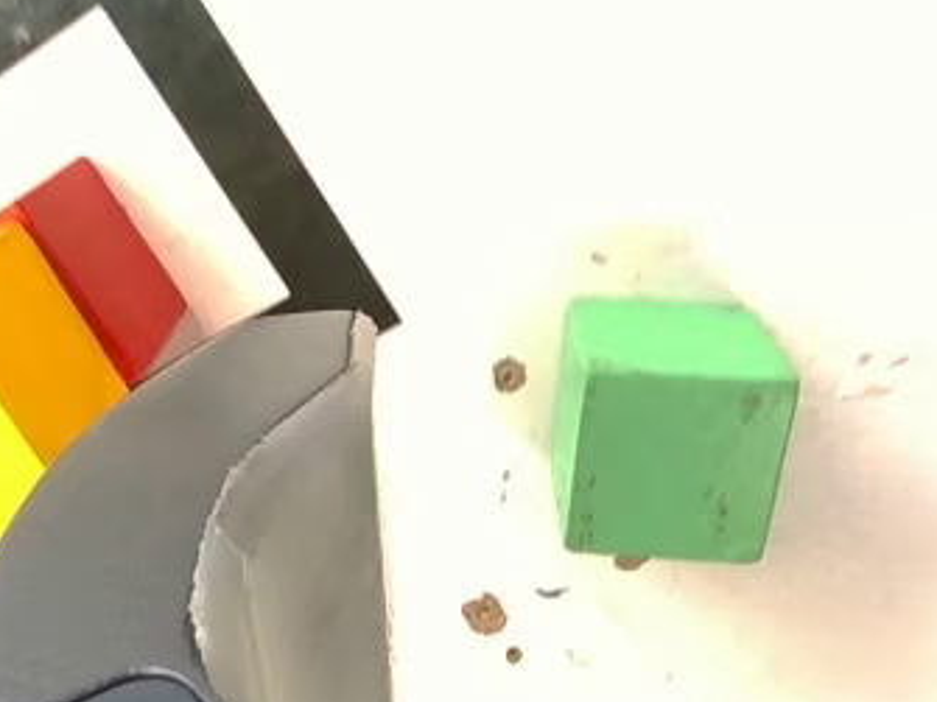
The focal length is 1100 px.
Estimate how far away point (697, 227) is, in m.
0.228
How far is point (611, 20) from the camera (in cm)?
21.2
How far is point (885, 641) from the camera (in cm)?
26.9
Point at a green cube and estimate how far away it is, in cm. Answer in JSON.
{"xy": [672, 412], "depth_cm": 20.3}
